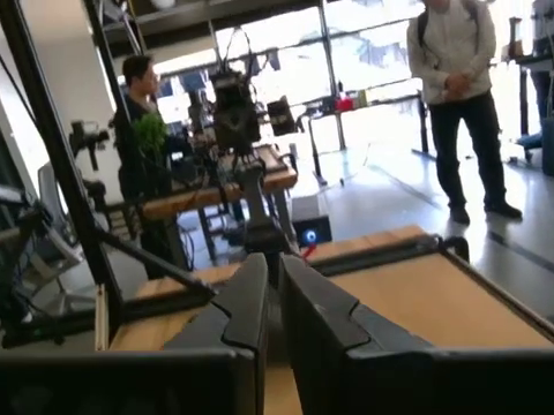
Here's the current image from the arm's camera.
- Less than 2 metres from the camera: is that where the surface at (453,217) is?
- no
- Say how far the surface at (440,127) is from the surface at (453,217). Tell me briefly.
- Straight line: 0.68 metres.
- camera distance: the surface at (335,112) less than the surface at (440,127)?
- no
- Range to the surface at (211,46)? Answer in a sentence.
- It's about 4.45 metres away.
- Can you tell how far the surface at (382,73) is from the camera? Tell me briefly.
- Somewhere near 4.44 metres.
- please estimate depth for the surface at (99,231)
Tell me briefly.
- Close to 0.76 metres.
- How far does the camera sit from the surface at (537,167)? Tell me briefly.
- Roughly 3.63 metres.
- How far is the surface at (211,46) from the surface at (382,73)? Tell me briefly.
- roughly 2.03 metres
